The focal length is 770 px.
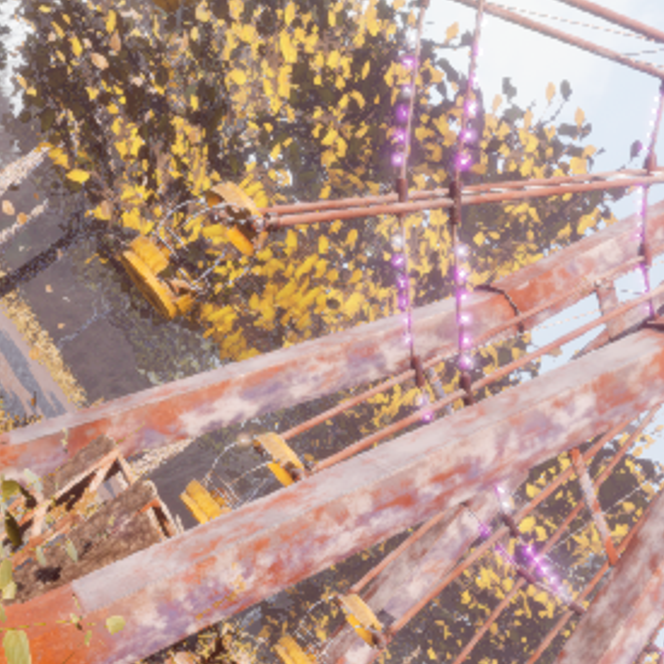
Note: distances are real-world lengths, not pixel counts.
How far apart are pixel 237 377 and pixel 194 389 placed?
120 centimetres

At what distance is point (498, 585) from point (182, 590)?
3751cm

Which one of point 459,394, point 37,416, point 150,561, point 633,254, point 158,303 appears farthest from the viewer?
point 37,416

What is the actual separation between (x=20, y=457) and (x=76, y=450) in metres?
1.35

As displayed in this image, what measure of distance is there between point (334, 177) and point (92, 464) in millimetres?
17399

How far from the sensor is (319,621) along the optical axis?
1631 inches

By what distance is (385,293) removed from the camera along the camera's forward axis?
48.7m

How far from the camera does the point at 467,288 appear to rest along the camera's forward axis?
189ft

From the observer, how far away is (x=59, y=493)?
1619 cm

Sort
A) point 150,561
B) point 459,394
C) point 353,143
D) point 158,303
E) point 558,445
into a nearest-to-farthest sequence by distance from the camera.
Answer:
point 150,561
point 158,303
point 558,445
point 459,394
point 353,143

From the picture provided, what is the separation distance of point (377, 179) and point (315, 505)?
18571 millimetres

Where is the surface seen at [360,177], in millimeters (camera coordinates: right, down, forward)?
(905, -5448, 30246)

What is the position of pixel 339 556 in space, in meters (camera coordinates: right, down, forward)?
(0.12, 4.12, 13.67)

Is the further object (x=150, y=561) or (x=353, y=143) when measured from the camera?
(x=353, y=143)

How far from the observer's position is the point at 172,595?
38.7 feet

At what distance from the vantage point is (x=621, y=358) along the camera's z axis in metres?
17.5

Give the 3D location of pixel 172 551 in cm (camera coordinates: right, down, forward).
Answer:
(-272, 376, 1251)

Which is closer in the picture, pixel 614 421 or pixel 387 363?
pixel 614 421

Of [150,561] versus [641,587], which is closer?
[150,561]

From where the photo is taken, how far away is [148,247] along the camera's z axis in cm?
1481

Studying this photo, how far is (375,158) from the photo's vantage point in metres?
26.7

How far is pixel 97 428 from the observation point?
61.6 ft

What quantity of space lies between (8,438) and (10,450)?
641 mm
